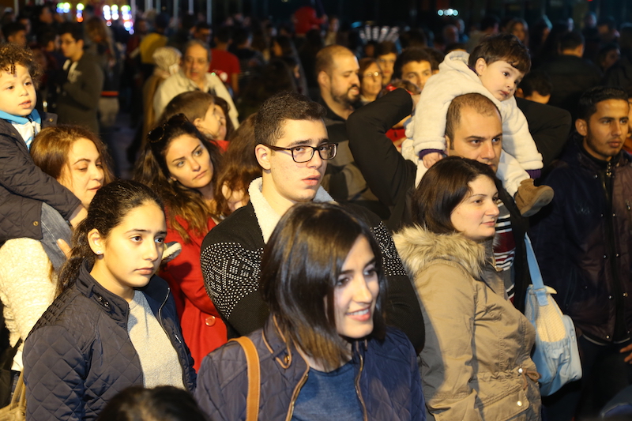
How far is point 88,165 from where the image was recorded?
9.78 ft

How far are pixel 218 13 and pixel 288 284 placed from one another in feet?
79.2

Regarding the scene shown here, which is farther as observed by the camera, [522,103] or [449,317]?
[522,103]

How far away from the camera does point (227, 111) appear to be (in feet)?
15.9

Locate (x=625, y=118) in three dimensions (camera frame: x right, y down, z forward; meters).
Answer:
(1.84, -0.55, 3.92)

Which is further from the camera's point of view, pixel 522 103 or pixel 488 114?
pixel 522 103

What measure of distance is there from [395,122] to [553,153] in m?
1.08

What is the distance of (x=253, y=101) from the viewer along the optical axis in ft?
18.5

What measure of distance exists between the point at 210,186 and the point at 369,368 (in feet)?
5.93

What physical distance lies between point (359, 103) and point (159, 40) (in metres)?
6.54

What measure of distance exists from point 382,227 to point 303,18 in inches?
500

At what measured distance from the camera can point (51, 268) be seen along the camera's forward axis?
8.55 feet

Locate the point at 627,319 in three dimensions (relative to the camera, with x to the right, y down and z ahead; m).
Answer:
(1.75, 0.61, 3.70)

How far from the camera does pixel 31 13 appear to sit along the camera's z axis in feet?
43.1

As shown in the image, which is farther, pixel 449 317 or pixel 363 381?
pixel 449 317

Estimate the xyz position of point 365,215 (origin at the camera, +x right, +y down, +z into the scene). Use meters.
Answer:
(0.16, 0.02, 2.17)

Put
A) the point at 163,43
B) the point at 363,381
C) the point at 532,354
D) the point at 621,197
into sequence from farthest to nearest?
the point at 163,43, the point at 621,197, the point at 532,354, the point at 363,381

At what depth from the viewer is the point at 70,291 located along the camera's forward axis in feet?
7.22

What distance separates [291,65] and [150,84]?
4.87ft

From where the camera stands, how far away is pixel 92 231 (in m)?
2.31

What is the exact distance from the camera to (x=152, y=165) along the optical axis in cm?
325

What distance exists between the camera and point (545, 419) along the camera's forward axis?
292cm

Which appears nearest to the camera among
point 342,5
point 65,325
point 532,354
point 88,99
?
point 65,325
